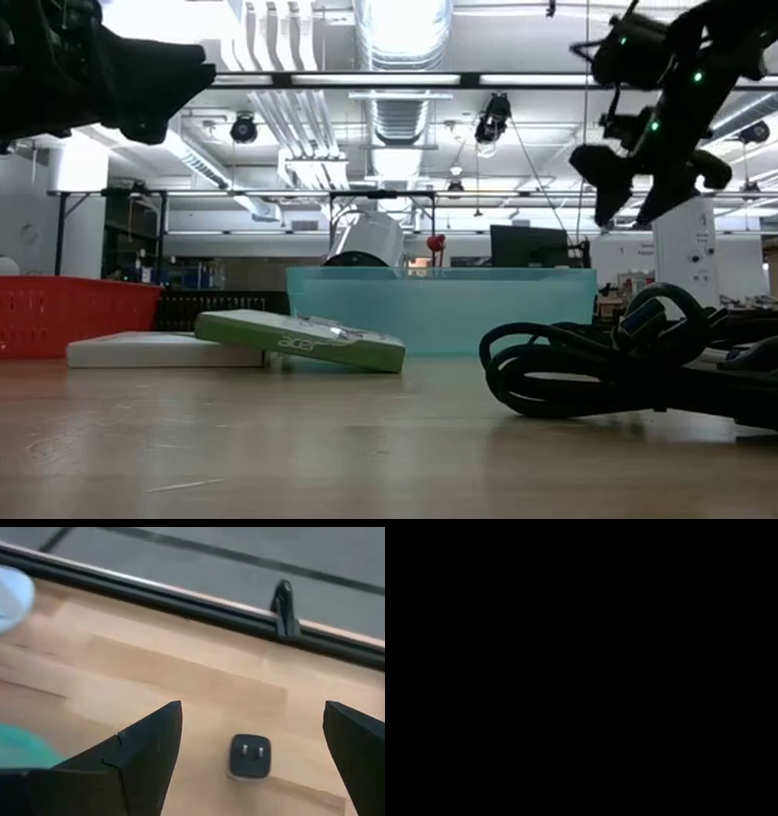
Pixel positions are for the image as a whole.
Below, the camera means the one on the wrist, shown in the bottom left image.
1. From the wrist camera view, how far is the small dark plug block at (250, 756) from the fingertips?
Measured at the fingertips, my distance to the small dark plug block at (250, 756) is 9.8 cm.
